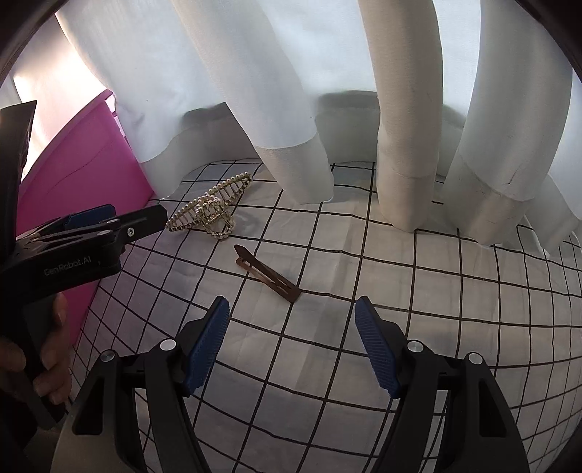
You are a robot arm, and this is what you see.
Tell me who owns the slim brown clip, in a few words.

Can't tell from the photo.

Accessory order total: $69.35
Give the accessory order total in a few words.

$69.35

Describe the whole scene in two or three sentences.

A pale cloth with a dark grid pattern is spread out, with a slim brown clip and a light, beaded-looking clip lying on it. Black gripper fingers reach in from the bottom, and part of a hand and some black equipment show at the left. White folds or tube-like shapes hang at the back, and a magenta surface is at the left.

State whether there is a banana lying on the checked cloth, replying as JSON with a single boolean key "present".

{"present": false}

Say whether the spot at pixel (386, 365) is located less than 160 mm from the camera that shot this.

yep

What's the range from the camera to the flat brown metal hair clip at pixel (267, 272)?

about 177 mm

